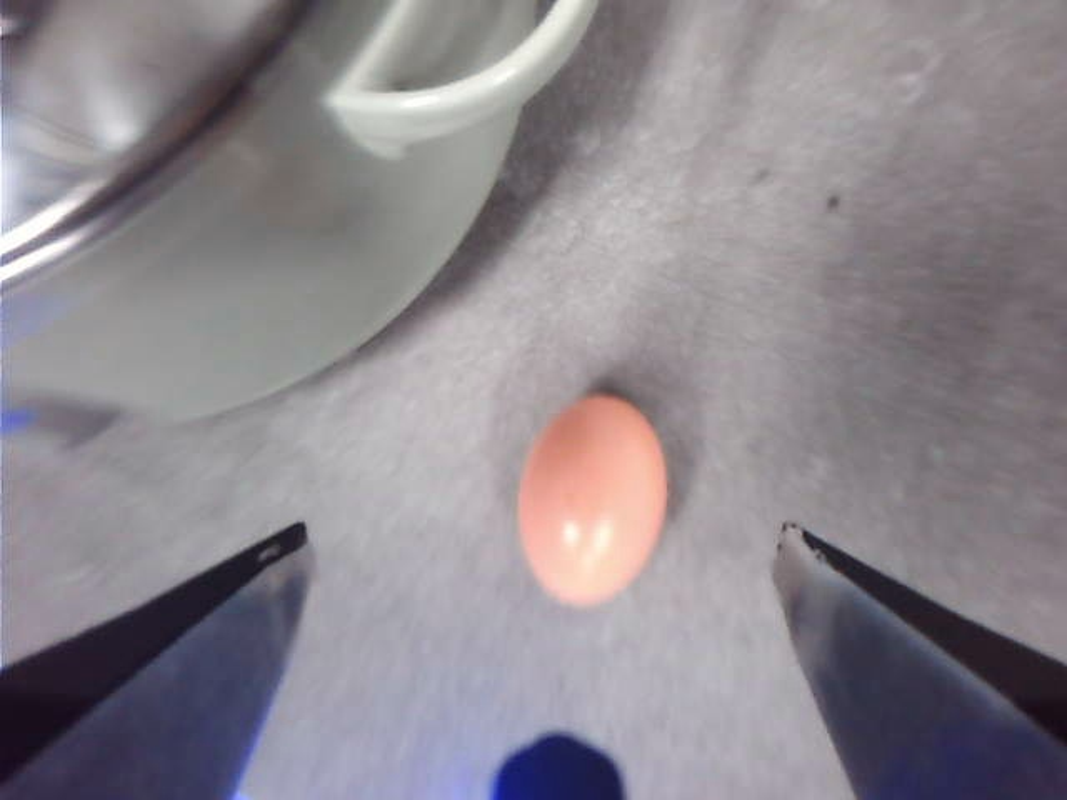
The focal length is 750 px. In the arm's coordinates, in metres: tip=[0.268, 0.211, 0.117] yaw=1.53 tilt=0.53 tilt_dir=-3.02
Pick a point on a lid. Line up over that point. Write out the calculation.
Lid: at (109, 84)
Going straight down, the gripper lands at: (574, 529)
Error right in the image ≈ -0.169 m
Error up in the image ≈ 0.155 m
Image right, in the arm's axes = (cos(yaw), sin(yaw)) = (cos(1.53), sin(1.53)) = (0.041, 0.999)
Image up, in the arm's axes = (-sin(yaw), cos(yaw)) = (-0.999, 0.041)
Move = error right × image right + error up × image up = -0.169 × (0.041, 0.999) + 0.155 × (-0.999, 0.041) = (-0.162, -0.162) m
New position = tip + move = (0.268, 0.211) + (-0.162, -0.162) = (0.106, 0.049) m
Length of the move = √((-0.162)² + (-0.162)²) = 0.229 m
Lined up already (within 0.02 m)? 0.229 ≥ 0.02, so no
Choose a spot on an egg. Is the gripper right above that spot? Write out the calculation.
Egg: at (594, 475)
Going straight down, the gripper lands at: (574, 529)
Error right in the image ≈ 0.006 m
Error up in the image ≈ 0.016 m
Image right, in the arm's axes = (cos(yaw), sin(yaw)) = (cos(1.53), sin(1.53)) = (0.041, 0.999)
Image up, in the arm's axes = (-sin(yaw), cos(yaw)) = (-0.999, 0.041)
Move = error right × image right + error up × image up = 0.006 × (0.041, 0.999) + 0.016 × (-0.999, 0.041) = (-0.016, 0.007) m
New position = tip + move = (0.268, 0.211) + (-0.016, 0.007) = (0.252, 0.218) m
Length of the move = √((-0.016)² + 0.007²) = 0.017 m
Lined up (within 0.02 m)? 0.017 < 0.02, so yes
